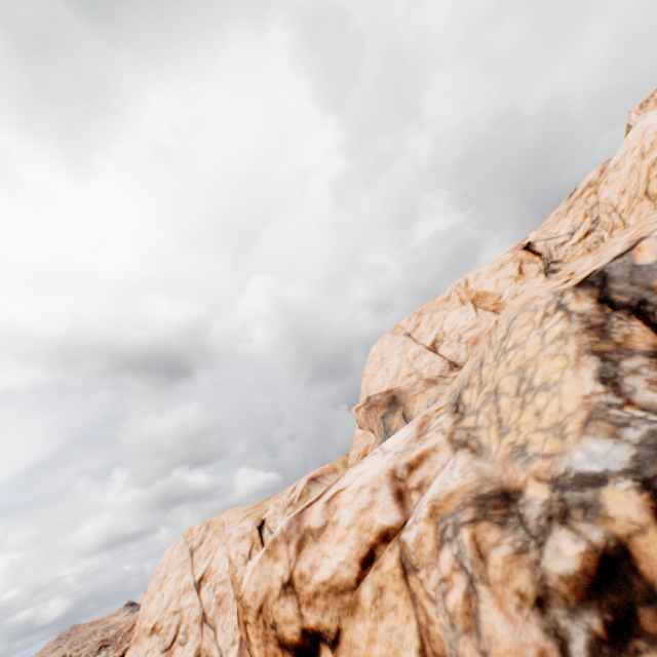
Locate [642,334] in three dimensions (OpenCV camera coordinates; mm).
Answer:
(8868, 160, 9289)

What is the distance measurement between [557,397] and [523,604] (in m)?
5.15

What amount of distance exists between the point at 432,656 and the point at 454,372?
24165mm

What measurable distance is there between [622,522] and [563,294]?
23.4 ft

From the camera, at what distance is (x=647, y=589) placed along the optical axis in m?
6.16

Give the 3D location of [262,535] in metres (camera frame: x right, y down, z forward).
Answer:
(-6.73, 21.04, 33.41)

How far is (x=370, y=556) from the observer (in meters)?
11.4

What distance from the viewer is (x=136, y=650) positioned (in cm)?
3775

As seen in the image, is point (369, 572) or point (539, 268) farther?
point (539, 268)

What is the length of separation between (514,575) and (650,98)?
1574 inches

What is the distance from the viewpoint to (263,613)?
12836mm

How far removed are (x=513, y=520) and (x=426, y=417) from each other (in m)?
6.31

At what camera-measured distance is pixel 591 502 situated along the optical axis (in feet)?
23.9

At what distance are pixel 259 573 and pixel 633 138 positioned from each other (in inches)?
1104

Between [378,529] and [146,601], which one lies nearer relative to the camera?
[378,529]

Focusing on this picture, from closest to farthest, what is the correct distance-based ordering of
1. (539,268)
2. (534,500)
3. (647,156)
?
(534,500), (647,156), (539,268)

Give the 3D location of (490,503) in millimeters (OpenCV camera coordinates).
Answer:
(4560, 4937, 9266)

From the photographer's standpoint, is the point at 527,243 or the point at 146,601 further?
the point at 146,601

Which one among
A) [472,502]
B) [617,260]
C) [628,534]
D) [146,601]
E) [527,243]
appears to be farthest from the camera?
[146,601]

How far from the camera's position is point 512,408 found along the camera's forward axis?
1070 cm

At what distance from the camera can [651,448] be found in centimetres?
695

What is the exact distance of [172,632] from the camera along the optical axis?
36.7 m

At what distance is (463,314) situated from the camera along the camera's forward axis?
112 feet
